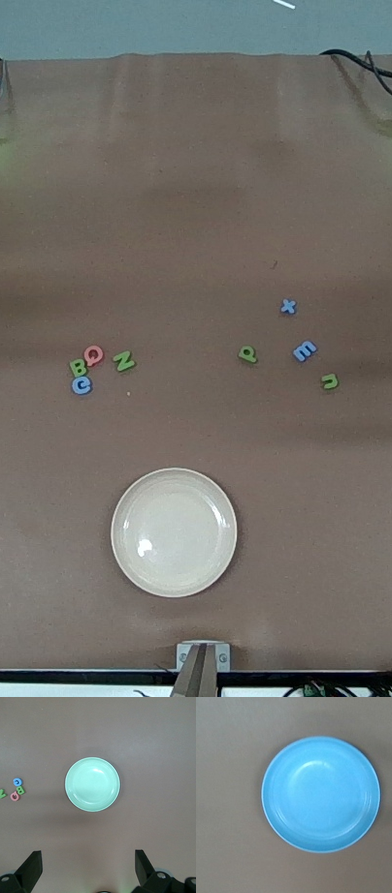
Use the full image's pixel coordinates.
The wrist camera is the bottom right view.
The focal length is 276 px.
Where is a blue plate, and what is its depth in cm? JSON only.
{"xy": [321, 796], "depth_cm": 48.5}
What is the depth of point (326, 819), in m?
0.500
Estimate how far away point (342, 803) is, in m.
0.488
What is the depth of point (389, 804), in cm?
49.1
